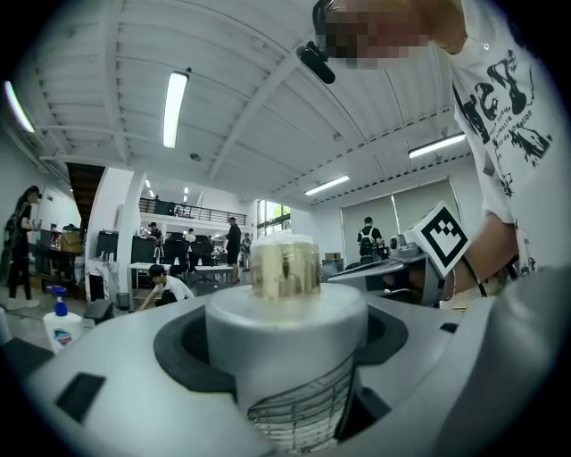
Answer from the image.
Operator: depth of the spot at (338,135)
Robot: Approximately 2.05m.
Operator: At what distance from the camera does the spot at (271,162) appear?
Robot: I'd say 2.78m.
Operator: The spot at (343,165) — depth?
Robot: About 2.85m.
